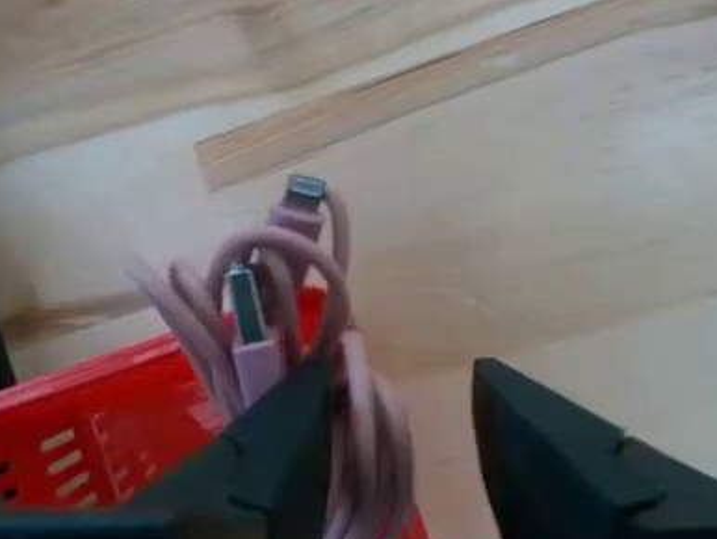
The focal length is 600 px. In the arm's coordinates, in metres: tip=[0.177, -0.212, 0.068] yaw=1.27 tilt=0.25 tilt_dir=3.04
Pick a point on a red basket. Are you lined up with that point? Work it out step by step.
Red basket: pixel (65, 441)
Spot straight below the gripper: (392, 311)
Gap right in the picture ≈ -0.098 m
Gap up in the picture ≈ -0.036 m
Picture right, in the arm's axes = (cos(yaw), sin(yaw)) = (cos(1.27), sin(1.27)) = (0.296, 0.955)
Picture up, in the arm's axes = (-sin(yaw), cos(yaw)) = (-0.955, 0.296)
Move = gap right · picture right + gap up · picture up = -0.098 · (0.296, 0.955) + (-0.036) · (-0.955, 0.296) = (0.005, -0.104) m
New position = tip + move = (0.177, -0.212) + (0.005, -0.104) = (0.182, -0.316) m
Distance to move = √(0.005² + (-0.104)²) = 0.104 m
Lined up (within 0.02 m)? 0.104 ≥ 0.02, so no
